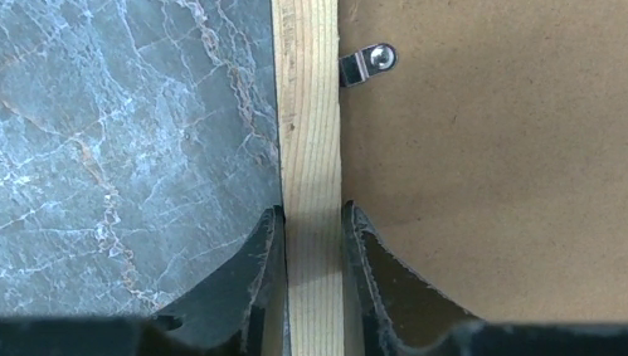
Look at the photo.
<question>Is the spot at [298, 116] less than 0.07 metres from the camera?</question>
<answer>no</answer>
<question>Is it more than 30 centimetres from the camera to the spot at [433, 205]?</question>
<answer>no</answer>
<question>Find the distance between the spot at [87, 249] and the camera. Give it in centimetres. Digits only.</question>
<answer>15.9</answer>
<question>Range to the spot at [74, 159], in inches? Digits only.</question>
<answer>5.9</answer>
